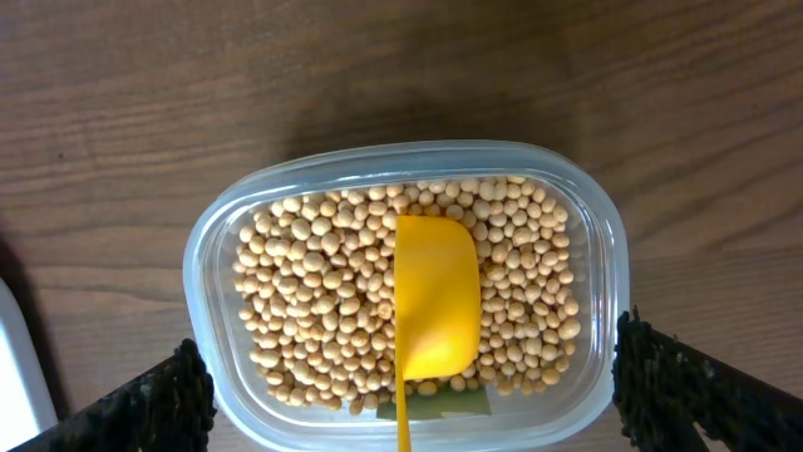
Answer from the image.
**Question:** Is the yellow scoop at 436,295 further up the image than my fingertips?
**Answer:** yes

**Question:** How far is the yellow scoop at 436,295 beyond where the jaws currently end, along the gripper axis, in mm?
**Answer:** 52

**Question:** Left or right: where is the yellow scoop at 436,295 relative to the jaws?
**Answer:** right

